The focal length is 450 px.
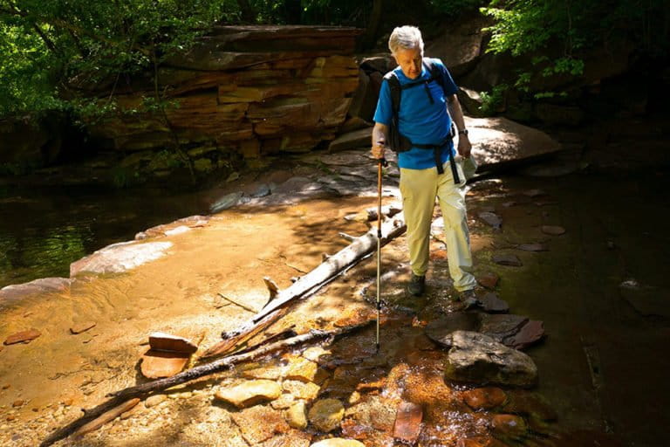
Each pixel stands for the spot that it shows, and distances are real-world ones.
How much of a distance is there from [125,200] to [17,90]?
181 inches

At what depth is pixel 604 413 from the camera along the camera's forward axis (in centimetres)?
268

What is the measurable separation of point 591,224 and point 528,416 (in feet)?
13.6

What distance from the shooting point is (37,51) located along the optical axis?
12.5 meters

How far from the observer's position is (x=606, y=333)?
3504 millimetres

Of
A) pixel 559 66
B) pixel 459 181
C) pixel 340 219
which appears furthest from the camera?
pixel 559 66

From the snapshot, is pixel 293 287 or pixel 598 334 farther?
pixel 293 287

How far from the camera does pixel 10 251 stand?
8086mm

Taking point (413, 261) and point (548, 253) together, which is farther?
point (548, 253)

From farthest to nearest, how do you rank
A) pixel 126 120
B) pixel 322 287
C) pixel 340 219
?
pixel 126 120
pixel 340 219
pixel 322 287

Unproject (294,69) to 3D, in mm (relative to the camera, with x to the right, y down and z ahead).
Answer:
(-1034, -3926, 11484)

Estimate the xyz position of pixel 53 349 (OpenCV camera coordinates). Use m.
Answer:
(-2.47, 1.11, 3.96)

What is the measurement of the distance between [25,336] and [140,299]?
1059 mm

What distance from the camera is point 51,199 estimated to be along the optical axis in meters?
11.8

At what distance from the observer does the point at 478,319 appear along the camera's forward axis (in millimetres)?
3834

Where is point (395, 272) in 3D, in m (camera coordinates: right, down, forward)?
(0.66, 0.54, 4.94)

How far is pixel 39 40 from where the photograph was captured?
12.6 meters

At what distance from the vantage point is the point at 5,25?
38.8ft

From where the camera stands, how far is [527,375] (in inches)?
116

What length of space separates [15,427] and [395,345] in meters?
2.68

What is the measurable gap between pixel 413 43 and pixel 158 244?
471cm

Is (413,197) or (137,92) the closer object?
(413,197)

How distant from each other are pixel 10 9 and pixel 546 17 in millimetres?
12987
